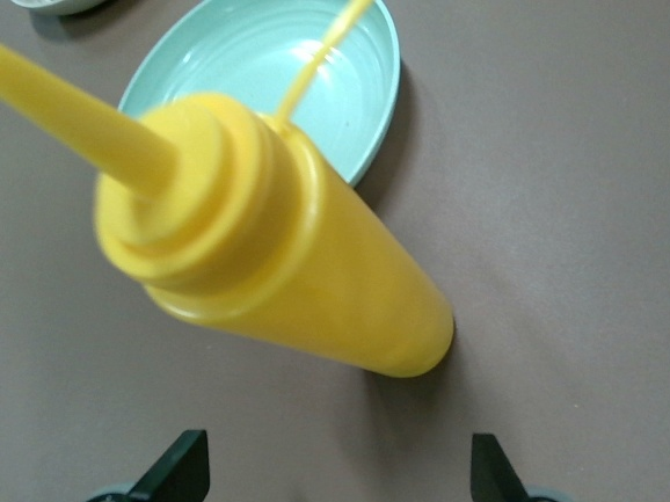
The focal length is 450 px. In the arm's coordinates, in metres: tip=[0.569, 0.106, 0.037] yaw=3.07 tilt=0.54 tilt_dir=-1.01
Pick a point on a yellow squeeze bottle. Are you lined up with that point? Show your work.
Yellow squeeze bottle: at (225, 213)
Going straight down, the gripper lands at: (382, 439)
Gap right in the picture ≈ 0.024 m (as if seen from straight overhead; perspective puts the point's pixel left of the landing spot)
Gap up in the picture ≈ 0.040 m
Picture right, in the arm's axes = (cos(yaw), sin(yaw)) = (cos(3.07), sin(3.07)) = (-0.997, 0.072)
Picture up, in the arm's axes = (-sin(yaw), cos(yaw)) = (-0.072, -0.997)
Move = gap right × picture right + gap up × picture up = 0.024 × (-0.997, 0.072) + 0.040 × (-0.072, -0.997) = (-0.027, -0.038) m
Goal = tip + move = (0.569, 0.106) + (-0.027, -0.038) = (0.542, 0.068) m
Distance to move = √((-0.027)² + (-0.038)²) = 0.047 m
Lined up (within 0.02 m)? 0.047 ≥ 0.02, so no
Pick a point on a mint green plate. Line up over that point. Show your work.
Mint green plate: at (244, 49)
Going straight down, the gripper lands at: (382, 439)
Gap right in the picture ≈ -0.090 m
Gap up in the picture ≈ 0.250 m
Picture right, in the arm's axes = (cos(yaw), sin(yaw)) = (cos(3.07), sin(3.07)) = (-0.997, 0.072)
Picture up, in the arm's axes = (-sin(yaw), cos(yaw)) = (-0.072, -0.997)
Move = gap right × picture right + gap up × picture up = -0.090 × (-0.997, 0.072) + 0.250 × (-0.072, -0.997) = (0.072, -0.256) m
Goal = tip + move = (0.569, 0.106) + (0.072, -0.256) = (0.641, -0.150) m
Distance to move = √(0.072² + (-0.256)²) = 0.266 m
Lined up to begin with (within 0.02 m)? 0.266 ≥ 0.02, so no
